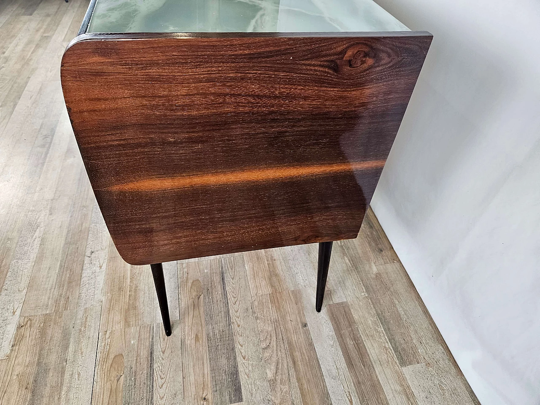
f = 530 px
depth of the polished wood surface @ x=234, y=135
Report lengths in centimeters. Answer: About 77.1 centimeters.
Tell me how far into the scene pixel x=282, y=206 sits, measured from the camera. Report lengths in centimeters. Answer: About 88.3 centimeters.
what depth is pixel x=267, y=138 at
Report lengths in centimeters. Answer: About 78.6 centimeters.
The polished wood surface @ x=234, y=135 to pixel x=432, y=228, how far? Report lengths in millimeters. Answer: About 569 millimeters.
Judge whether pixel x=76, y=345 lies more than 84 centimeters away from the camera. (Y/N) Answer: Y.
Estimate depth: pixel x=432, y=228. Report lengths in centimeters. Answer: About 114.3 centimeters.
